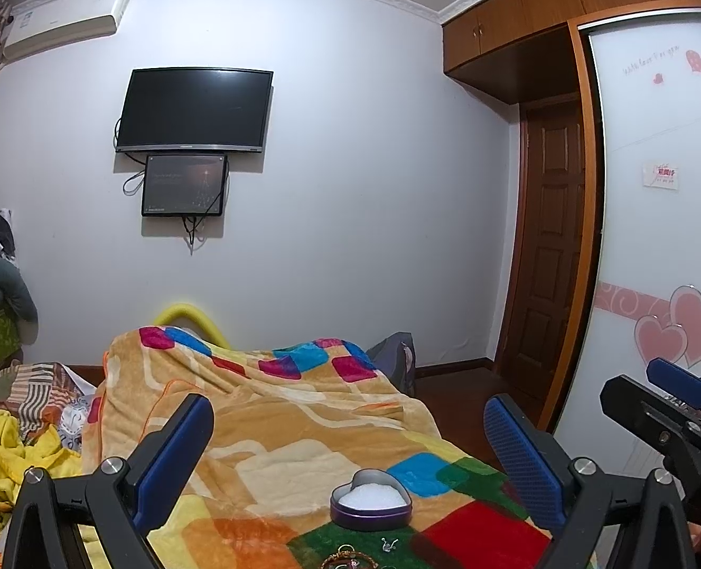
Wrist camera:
Input: How far does the point at (x=391, y=130) lie from the point of view of this shot (inches)? Roughly is fine. Leave out the unit.
Output: 66
Input: What's the length of the vector from the point at (x=418, y=434) to the point at (x=391, y=130) (inches)? Roughly is fine. Leave out the unit.
Output: 64
Input: What is the range offset of the point at (x=397, y=263) behind the point at (x=163, y=539) (inches)? Roughly is fine. Leave out the unit.
Output: 65
Input: Distance between the point at (x=163, y=539) and the point at (x=287, y=318) please
(Unit: inches) Roughly is fine. Leave out the unit.
Output: 58
Input: The point at (x=287, y=318) or the point at (x=219, y=539), which one's closer?
Output: point at (x=219, y=539)
Input: Measure the point at (x=397, y=263) to the point at (x=591, y=344), straight line. (Unit: inches) Roughly is fine. Leave out the unit.
Output: 45
Input: I'd like the distance from the camera to the point at (x=591, y=344). (Unit: inches) Roughly is fine. Leave out the unit.
Output: 39
